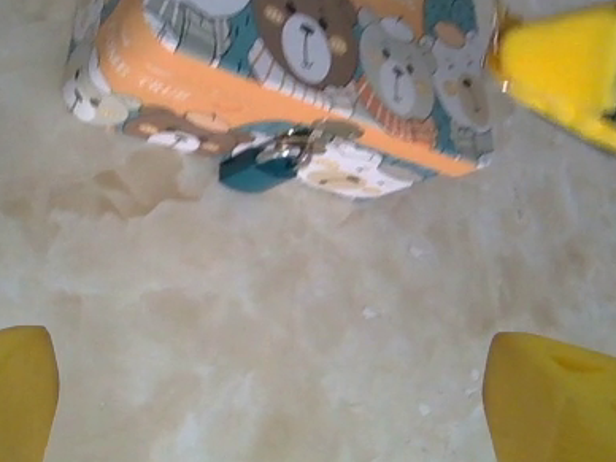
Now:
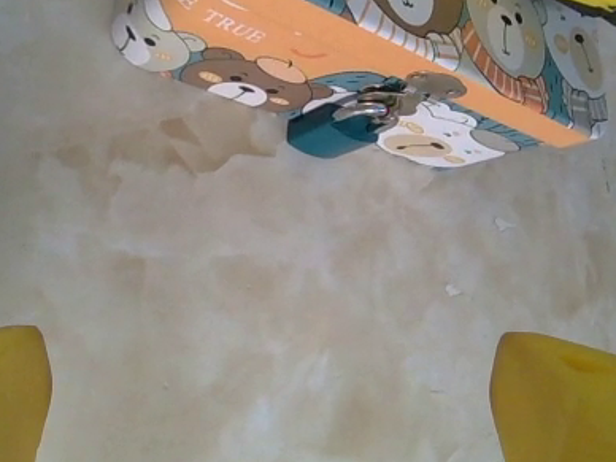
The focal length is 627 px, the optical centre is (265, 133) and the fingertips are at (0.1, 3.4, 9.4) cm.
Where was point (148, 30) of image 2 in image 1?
[93, 93]
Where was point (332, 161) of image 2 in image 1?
[256, 199]
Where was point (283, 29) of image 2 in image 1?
[203, 90]
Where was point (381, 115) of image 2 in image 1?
[296, 156]
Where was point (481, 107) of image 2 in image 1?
[381, 145]
